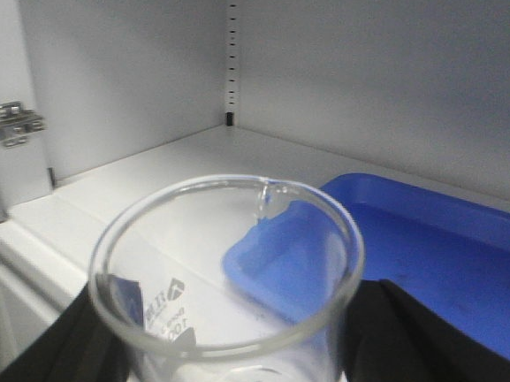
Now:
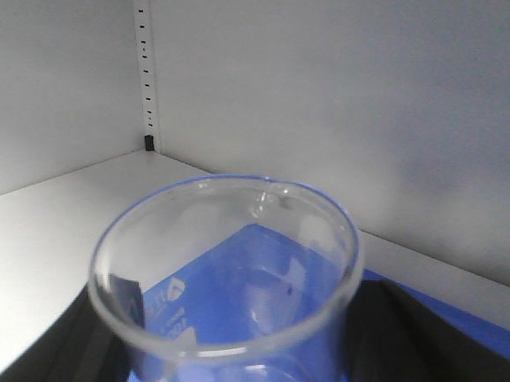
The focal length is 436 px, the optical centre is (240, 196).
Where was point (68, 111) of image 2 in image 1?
[174, 89]
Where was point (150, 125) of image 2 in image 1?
[231, 103]
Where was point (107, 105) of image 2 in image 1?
[200, 85]
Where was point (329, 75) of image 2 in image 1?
[405, 58]
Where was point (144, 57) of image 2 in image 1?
[232, 44]
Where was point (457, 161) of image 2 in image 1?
out of view
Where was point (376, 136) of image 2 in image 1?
[443, 106]
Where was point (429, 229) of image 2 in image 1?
[484, 179]
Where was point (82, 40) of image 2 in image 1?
[189, 29]
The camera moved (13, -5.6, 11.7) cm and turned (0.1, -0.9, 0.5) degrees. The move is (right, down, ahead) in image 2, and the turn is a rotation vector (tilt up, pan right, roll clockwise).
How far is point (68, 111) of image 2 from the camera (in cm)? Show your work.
In image 1: (174, 89)
Lens distortion: small
Without the rotation = (174, 89) rotated by (-0.1, 0.9, -0.5) degrees = (180, 91)
Shift in x = 180 − 68 = 112 px
Pixels from centre = 180 − 240 = -60 px
Depth = (focal length × move right − pixels from centre × move ahead) / shift = (436 × 13 − (-60) × 11.7) / 112 = (5668 − (-702)) / 112 = 6370 / 112 = 56.9 cm
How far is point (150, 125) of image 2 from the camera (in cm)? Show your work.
In image 1: (231, 103)
Lens distortion: small
Without the rotation = (231, 103) rotated by (-0.1, 0.9, -0.5) degrees = (237, 104)
Shift in x = 237 − 150 = 87 px
Pixels from centre = 237 − 240 = -3 px
Depth = (focal length × move right − pixels from centre × move ahead) / shift = (436 × 13 − (-3) × 11.7) / 87 = (5668 − (-35.1)) / 87 = 5703.1 / 87 = 65.6 cm
